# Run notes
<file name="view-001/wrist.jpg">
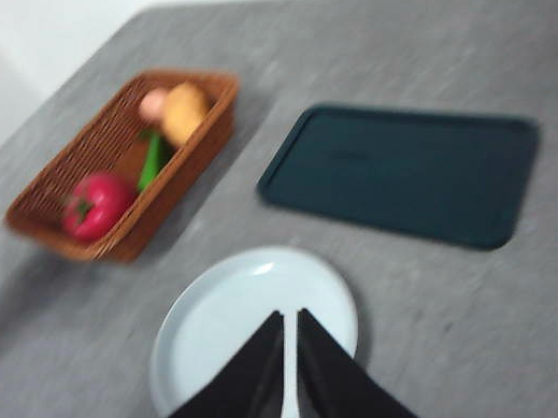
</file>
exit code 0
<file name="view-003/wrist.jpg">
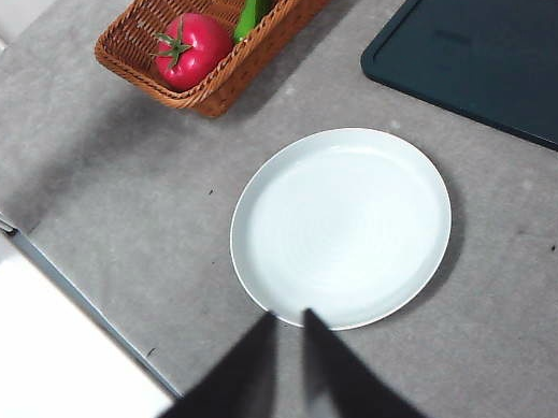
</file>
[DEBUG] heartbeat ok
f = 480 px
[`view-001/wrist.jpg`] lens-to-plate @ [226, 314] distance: 45.4 cm
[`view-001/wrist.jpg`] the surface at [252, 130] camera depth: 62.3 cm
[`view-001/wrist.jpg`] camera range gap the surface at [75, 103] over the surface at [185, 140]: 24.8 cm
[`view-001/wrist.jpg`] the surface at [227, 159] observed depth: 60.2 cm
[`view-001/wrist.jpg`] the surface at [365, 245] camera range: 45.6 cm
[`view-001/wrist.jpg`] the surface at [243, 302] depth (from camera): 45.6 cm
